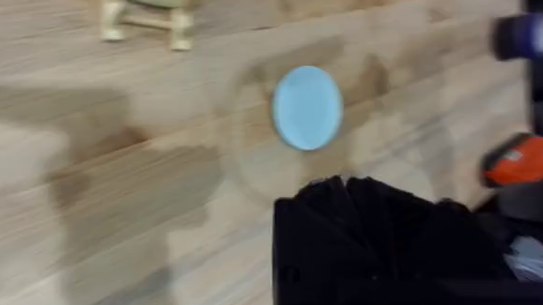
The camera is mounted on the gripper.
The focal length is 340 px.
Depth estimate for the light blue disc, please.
47.2 cm
